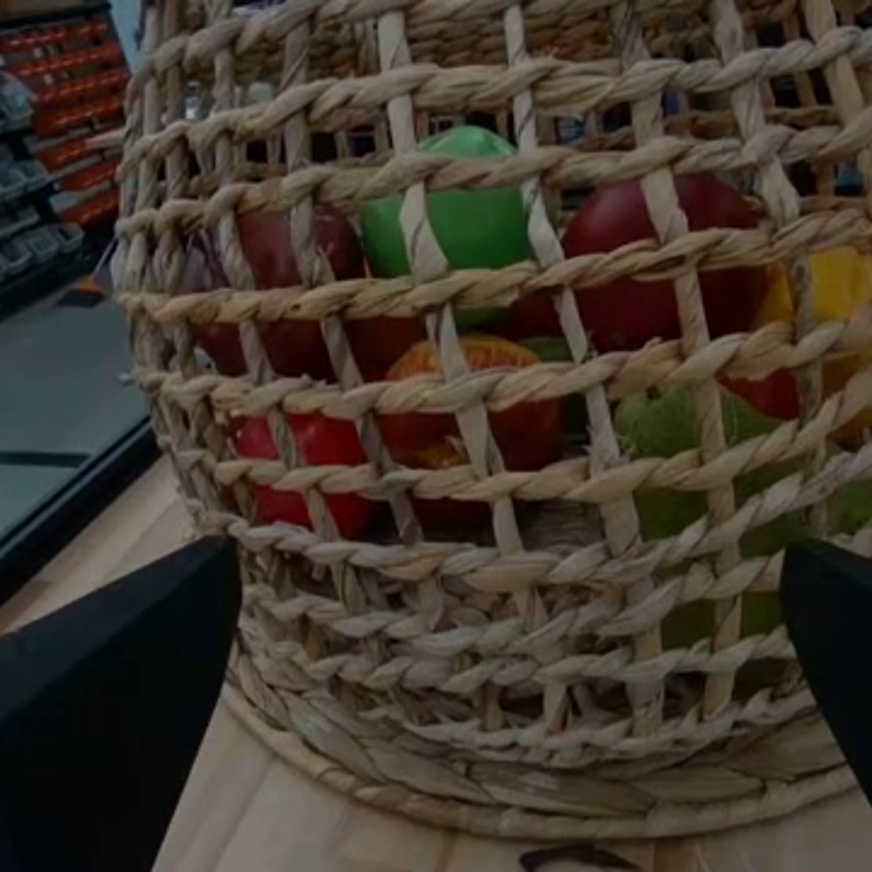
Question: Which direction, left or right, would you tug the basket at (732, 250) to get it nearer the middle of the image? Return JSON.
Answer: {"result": "left"}

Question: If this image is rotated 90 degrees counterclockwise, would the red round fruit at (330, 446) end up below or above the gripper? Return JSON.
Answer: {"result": "below"}

